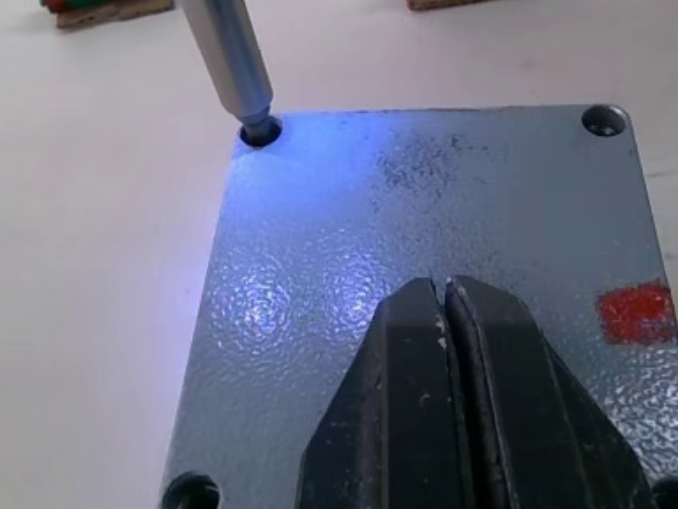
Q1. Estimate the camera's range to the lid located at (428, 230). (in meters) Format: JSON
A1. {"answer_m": 0.114}

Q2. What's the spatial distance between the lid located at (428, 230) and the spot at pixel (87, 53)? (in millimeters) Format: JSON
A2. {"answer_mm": 169}

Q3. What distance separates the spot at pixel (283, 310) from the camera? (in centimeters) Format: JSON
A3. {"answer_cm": 11.0}

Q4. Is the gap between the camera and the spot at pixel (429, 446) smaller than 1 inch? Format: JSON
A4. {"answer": false}

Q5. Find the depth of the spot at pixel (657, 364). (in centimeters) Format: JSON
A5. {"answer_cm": 9.7}

